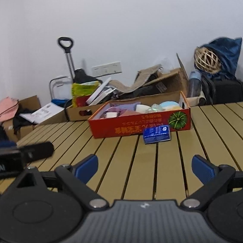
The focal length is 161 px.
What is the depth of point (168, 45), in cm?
112.4
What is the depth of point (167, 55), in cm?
115.3
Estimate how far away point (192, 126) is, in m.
0.503
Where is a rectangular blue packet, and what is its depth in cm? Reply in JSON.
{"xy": [156, 134], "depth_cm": 44.1}
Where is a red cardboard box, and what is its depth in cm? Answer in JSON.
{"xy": [132, 128], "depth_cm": 49.9}
